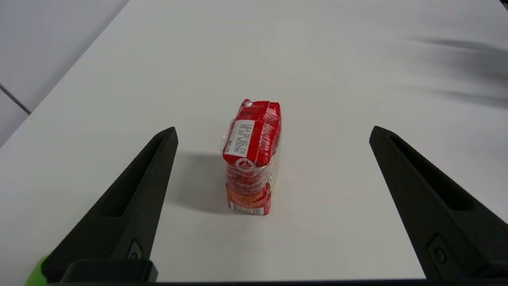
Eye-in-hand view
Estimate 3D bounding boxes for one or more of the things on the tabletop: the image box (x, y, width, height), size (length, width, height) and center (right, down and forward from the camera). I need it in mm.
- red snack package: [222, 99, 59, 116]; [51, 32, 86]; [0, 18, 189] mm

